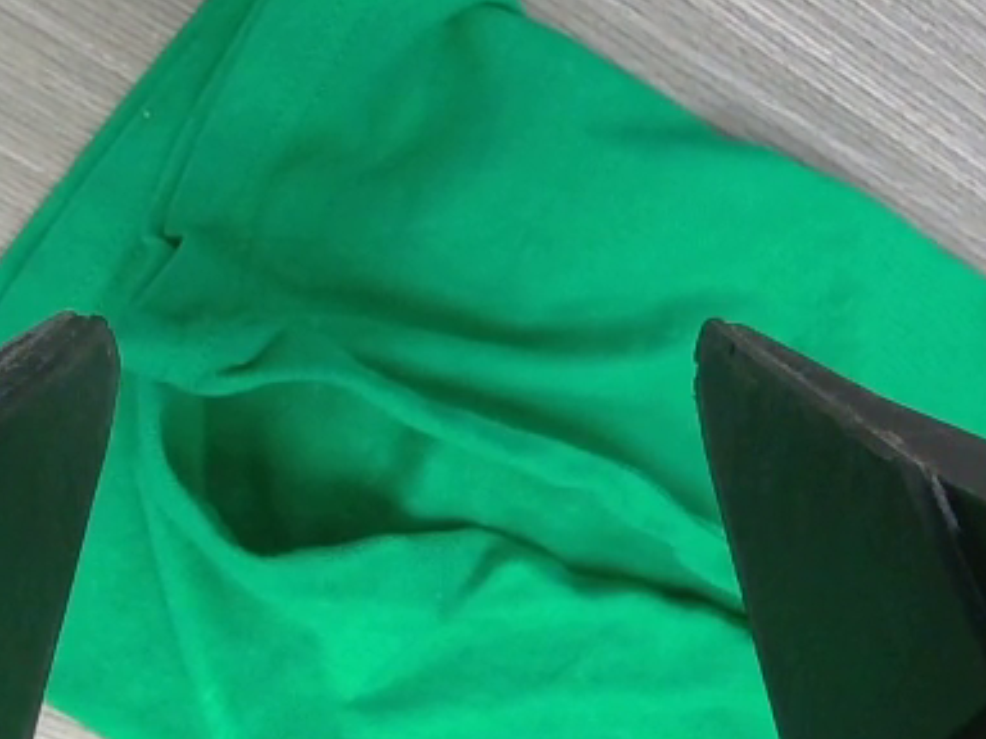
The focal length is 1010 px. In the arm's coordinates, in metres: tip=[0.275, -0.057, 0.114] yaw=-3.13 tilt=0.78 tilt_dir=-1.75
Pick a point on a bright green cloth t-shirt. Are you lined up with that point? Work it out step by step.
Bright green cloth t-shirt: at (404, 255)
Where the gripper would land if it went straight down: (330, 254)
Offset right in the picture ≈ 0.018 m
Offset up in the picture ≈ -0.001 m
Picture right, in the arm's axes = (cos(yaw), sin(yaw)) = (cos(-3.13), sin(-3.13)) = (-1.000, -0.012)
Picture up, in the arm's axes = (-sin(yaw), cos(yaw)) = (0.012, -1.000)
Move = offset right × picture right + offset up × picture up = 0.018 × (-1.000, -0.012) + (-0.001) × (0.012, -1.000) = (-0.018, 0.001) m
Target = tip + move = (0.275, -0.057) + (-0.018, 0.001) = (0.257, -0.056) m
Distance to move = √((-0.018)² + 0.001²) = 0.018 m
Lined up (within 0.02 m)? 0.018 < 0.02, so yes
